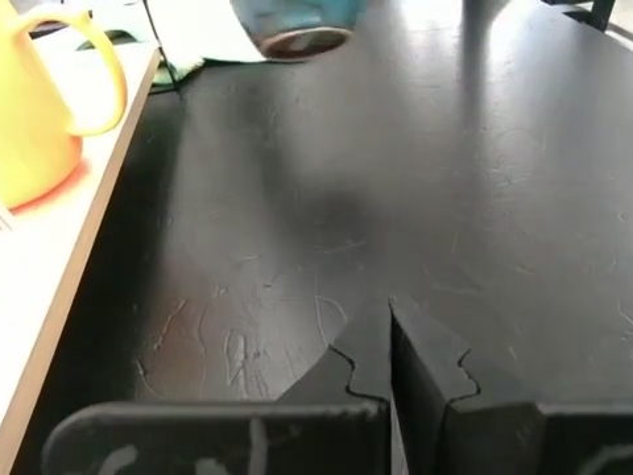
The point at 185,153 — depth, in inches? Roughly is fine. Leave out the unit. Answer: 13
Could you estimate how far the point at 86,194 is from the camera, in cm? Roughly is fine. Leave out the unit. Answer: 23
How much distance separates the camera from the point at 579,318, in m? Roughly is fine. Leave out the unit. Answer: 0.18
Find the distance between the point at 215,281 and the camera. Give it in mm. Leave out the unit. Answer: 228
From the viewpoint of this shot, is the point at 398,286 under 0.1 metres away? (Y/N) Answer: N.
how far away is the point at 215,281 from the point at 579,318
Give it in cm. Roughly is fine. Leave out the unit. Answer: 18
